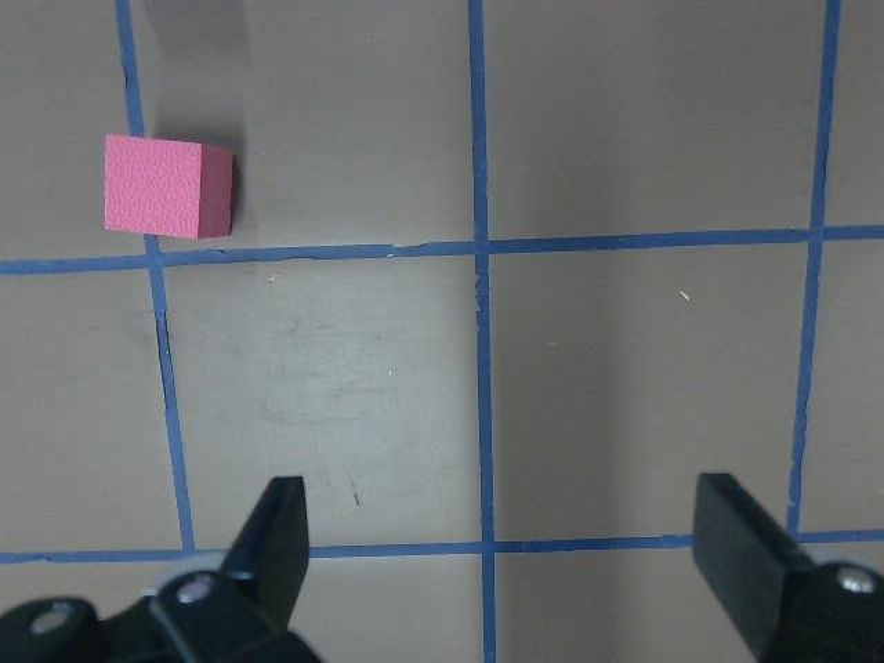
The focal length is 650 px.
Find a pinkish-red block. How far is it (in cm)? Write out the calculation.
Location: (166, 188)
Endpoints: (105, 182), (233, 194)
Apparent span = sqrt((233 - 105)^2 + (194 - 182)^2) = 129 px
Actual span ≈ 8.0 cm
Distance from the camera = focal length * actual span / apparent span = 650 * 8.0 / 129 = 40.3 cm
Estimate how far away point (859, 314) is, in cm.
47.5
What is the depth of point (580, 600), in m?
0.52
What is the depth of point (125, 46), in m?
0.44
